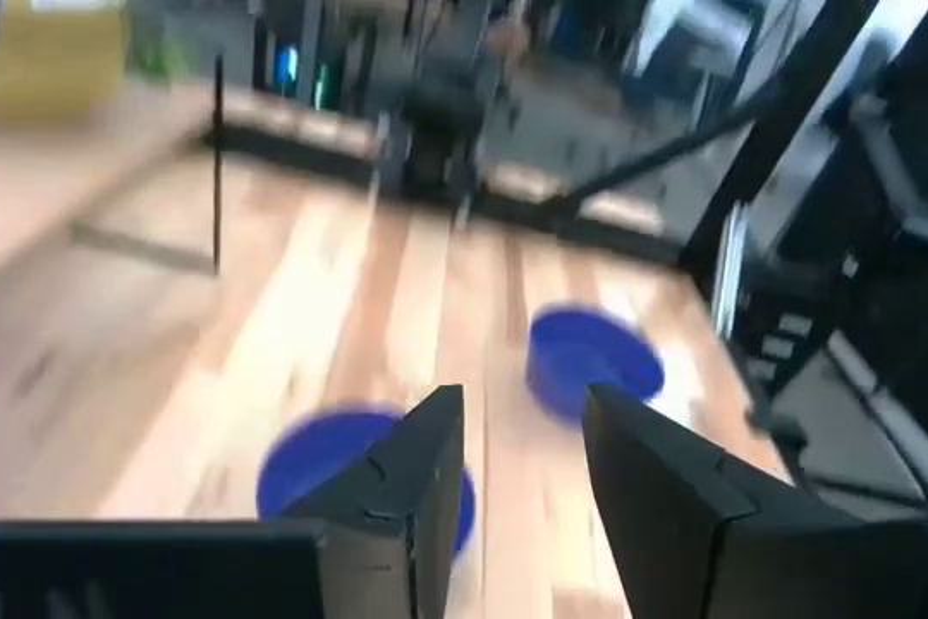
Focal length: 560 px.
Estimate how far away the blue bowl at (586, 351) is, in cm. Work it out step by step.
Real size ≈ 12.2 cm
Edge pixels: (526, 364), (662, 364)
Apparent size = 662 − 526 = 136 px
Distance from the camera = focal length × real size / apparent size = 560 × 12.2 / 136 = 50.2 cm
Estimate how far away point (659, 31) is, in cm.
309.0
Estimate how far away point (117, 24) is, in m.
0.304
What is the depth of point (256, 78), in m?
2.714
